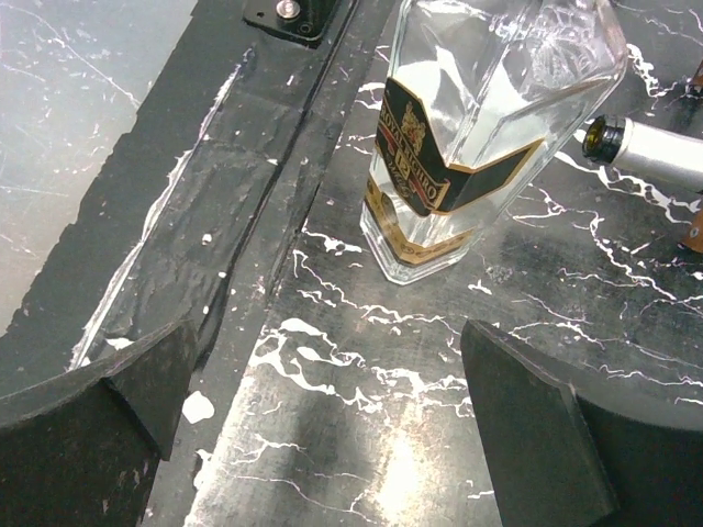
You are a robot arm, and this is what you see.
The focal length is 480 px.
How far in front of the tool tip does the bottle located at [505, 68] sit along the gripper's pointing direction, ignoring sideways offset? Use a full sentence.
The remaining forward travel before the fingers are even with the bottle located at [505, 68] is 7.3 cm.
How much lateral travel brings the tool tip in line with the bottle located at [505, 68]? Use a full sentence.
Taken left-right from the claw, the bottle located at [505, 68] is located 6.1 cm right.
